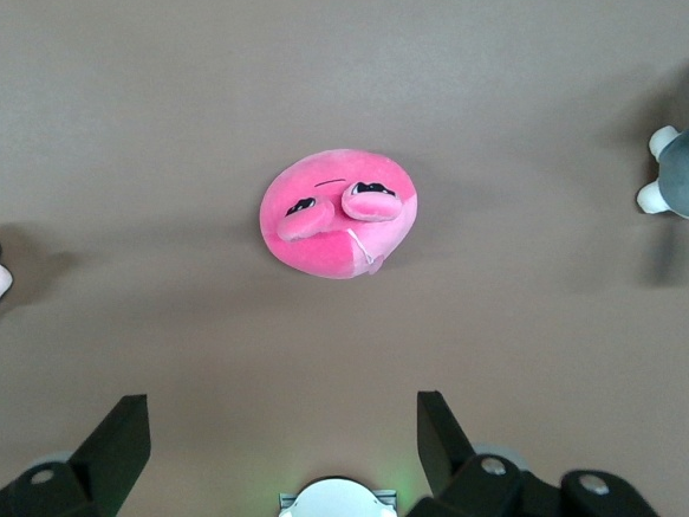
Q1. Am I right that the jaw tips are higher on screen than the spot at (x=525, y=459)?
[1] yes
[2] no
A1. [1] yes

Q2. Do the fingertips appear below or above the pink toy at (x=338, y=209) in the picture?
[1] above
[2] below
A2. [2] below

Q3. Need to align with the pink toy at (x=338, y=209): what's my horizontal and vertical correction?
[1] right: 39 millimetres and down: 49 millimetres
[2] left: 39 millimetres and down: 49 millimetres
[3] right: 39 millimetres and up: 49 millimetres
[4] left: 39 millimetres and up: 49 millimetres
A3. [3] right: 39 millimetres and up: 49 millimetres

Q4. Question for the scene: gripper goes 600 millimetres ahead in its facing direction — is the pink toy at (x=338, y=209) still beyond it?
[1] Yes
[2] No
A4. [2] No

